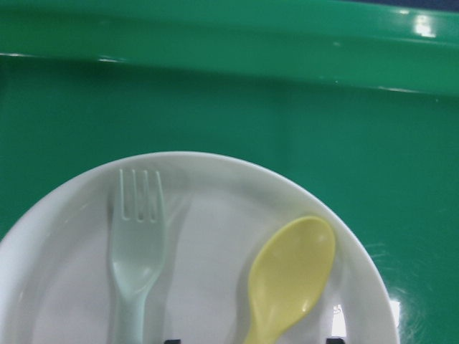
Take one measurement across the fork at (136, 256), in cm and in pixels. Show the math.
Actual size ~ 2.5 cm
Edges: (110, 256), (164, 256)
Size in pixels = 164 - 110 = 54 px
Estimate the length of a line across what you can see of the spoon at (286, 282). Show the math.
Actual size ~ 3.3 cm
Edges: (252, 265), (319, 299)
Size in pixels = sqrt((319 - 252)**2 + (299 - 265)**2) = 75 px
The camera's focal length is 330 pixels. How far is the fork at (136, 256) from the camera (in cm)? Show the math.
Depth = focal length * actual size / size in pixels = 330 * 2.5 / 54 = 15.3 cm
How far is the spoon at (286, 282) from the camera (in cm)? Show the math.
Depth = focal length * actual size / size in pixels = 330 * 3.3 / 75 = 14.5 cm
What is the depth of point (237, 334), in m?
0.15
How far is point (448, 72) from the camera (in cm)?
14.7
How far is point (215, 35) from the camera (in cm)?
13.7
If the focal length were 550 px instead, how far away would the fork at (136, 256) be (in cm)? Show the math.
Depth = focal length * actual size / size in pixels = 550 * 2.5 / 54 = 25.5 cm
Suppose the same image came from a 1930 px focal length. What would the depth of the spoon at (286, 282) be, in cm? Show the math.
Depth = focal length * actual size / size in pixels = 1930 * 3.3 / 75 = 84.9 cm
